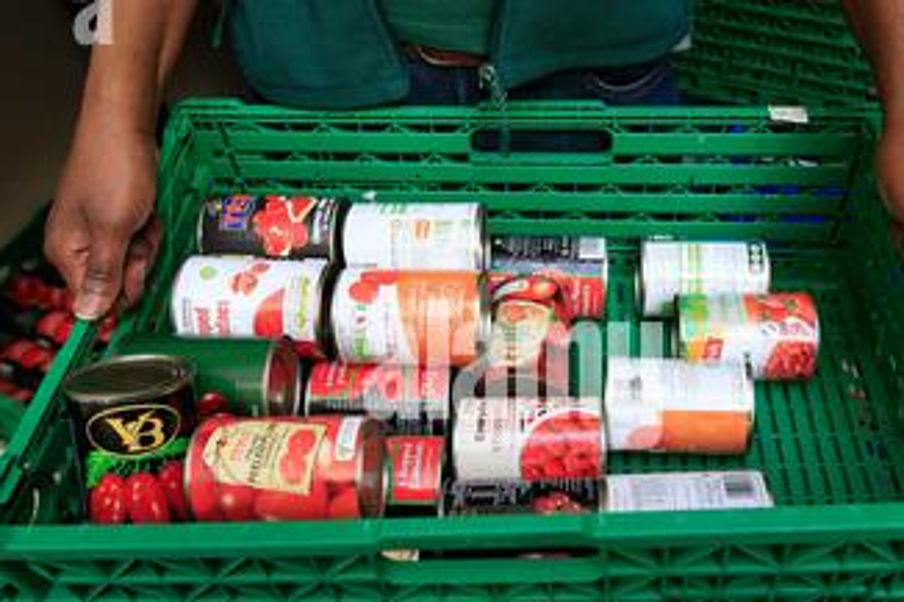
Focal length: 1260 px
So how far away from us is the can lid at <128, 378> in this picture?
70.2 cm
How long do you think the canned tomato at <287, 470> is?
10.5 cm
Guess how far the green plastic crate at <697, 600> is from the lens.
62.6 cm
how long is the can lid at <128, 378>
7.3 cm
